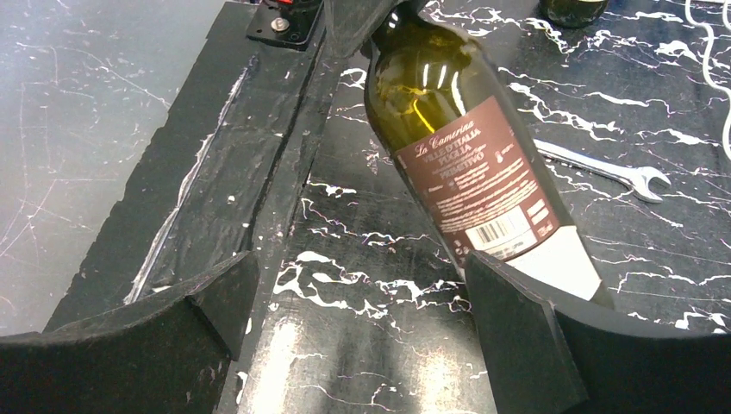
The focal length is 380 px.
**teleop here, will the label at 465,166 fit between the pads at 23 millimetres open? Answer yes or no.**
no

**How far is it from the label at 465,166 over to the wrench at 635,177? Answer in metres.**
Best guess: 0.246 metres.

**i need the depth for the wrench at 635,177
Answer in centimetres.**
33.4 centimetres or so.

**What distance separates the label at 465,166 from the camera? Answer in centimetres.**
The label at 465,166 sits about 18.4 centimetres away.

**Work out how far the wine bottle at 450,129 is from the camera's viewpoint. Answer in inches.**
Somewhere near 7.1 inches.

